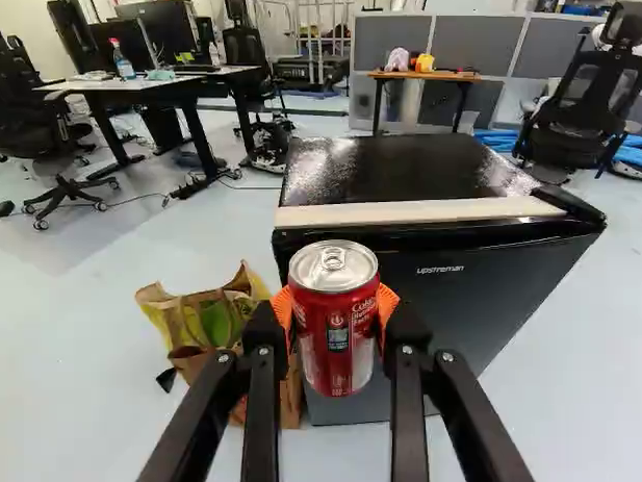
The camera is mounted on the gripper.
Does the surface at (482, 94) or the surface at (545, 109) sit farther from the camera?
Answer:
the surface at (482, 94)
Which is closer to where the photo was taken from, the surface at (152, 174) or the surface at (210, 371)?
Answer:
the surface at (210, 371)
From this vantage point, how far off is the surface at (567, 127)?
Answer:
around 1.44 meters
